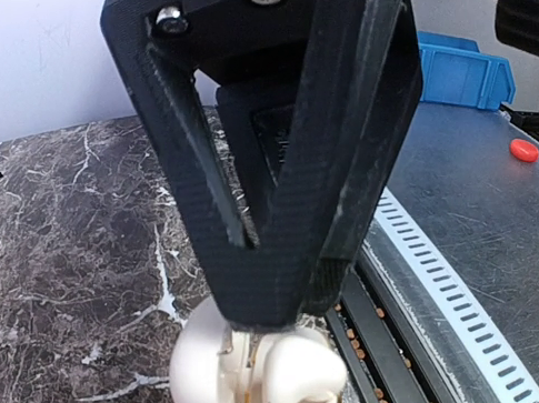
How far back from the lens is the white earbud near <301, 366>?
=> 7.5 centimeters
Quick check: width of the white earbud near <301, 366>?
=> 1.8 centimeters
